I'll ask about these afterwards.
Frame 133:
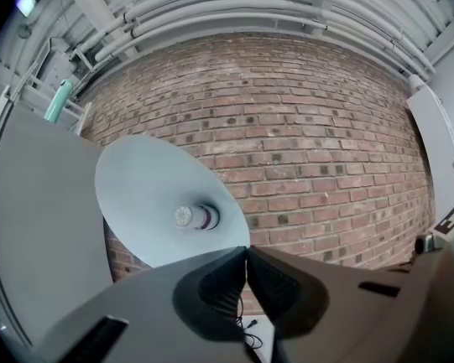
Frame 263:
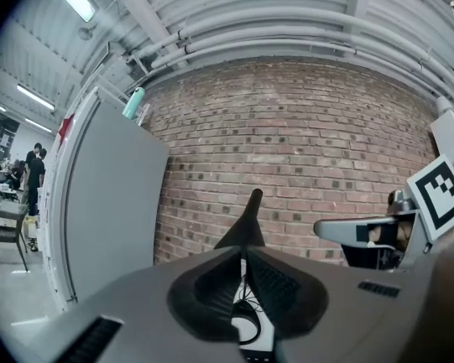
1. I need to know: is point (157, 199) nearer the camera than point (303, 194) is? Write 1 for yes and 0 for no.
0
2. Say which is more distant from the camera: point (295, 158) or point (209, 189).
point (209, 189)
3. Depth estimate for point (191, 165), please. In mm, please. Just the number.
793
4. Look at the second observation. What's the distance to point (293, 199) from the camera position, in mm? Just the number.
556
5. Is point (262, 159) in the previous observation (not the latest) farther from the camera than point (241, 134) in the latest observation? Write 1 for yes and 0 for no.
0
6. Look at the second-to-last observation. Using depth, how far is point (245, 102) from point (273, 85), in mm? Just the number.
182
